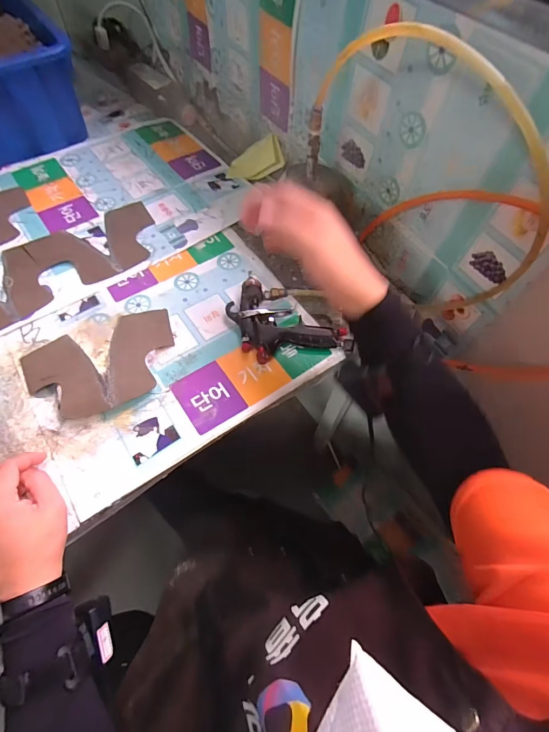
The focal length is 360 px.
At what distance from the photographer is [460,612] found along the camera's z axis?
0.848ft

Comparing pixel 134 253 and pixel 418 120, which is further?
pixel 134 253

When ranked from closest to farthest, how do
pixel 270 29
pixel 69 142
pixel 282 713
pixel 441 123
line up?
pixel 282 713
pixel 441 123
pixel 270 29
pixel 69 142

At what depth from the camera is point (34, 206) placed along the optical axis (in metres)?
0.64

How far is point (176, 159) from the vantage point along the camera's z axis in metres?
0.71

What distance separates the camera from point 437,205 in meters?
0.46

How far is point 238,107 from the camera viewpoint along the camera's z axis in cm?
70.5

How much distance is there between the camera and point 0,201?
2.152 ft

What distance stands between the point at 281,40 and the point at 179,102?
1.072ft

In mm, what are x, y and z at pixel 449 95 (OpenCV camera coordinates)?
(188, -290, 387)

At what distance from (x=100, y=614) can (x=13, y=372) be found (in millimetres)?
318

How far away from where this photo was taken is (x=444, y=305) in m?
0.52

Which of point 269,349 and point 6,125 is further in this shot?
point 6,125

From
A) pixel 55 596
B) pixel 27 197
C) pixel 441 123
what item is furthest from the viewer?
pixel 27 197

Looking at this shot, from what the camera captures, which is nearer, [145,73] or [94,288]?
[94,288]

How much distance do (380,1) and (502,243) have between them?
0.990 ft

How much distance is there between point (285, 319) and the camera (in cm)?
53.2

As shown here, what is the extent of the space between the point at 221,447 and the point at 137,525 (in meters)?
0.34

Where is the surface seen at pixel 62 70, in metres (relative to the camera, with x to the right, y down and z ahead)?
(-0.388, -0.543, 0.660)

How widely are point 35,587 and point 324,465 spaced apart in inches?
34.91

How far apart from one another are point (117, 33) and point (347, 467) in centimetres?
131.9

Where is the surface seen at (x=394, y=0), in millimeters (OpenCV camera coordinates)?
(130, -396, 390)

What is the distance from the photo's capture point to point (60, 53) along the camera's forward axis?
0.64 m
